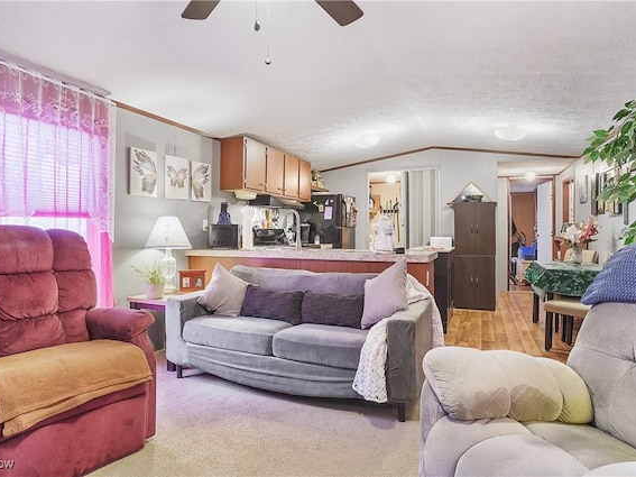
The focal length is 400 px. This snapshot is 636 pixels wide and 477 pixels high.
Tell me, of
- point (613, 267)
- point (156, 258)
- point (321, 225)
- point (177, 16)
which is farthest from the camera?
point (321, 225)

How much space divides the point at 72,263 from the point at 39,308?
35cm

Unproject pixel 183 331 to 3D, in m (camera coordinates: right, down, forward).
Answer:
(-1.05, 0.72, 3.11)

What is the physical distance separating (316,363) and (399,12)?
90.1 inches

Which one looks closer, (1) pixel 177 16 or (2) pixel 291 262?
(1) pixel 177 16

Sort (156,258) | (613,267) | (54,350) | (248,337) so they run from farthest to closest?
(156,258), (248,337), (54,350), (613,267)

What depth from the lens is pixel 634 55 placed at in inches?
107

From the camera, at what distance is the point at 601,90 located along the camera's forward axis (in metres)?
3.39

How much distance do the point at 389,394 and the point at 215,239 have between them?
273 cm

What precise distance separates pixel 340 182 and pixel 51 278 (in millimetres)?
5654

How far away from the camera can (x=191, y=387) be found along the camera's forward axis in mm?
2965

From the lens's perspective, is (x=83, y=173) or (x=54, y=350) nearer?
(x=54, y=350)

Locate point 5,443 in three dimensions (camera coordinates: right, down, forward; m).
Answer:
(-1.28, 0.84, 1.62)

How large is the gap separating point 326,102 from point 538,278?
274cm

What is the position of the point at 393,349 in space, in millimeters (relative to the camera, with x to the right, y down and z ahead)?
(454, 673, 2446)

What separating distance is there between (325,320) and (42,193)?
223cm

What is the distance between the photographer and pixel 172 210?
13.5 feet

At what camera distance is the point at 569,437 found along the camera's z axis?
132 cm

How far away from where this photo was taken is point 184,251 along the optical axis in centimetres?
436

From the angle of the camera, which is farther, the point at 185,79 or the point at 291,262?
the point at 291,262

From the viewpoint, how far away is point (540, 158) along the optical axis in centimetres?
643

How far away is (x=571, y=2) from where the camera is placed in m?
2.26

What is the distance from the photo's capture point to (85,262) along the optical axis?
8.39 feet
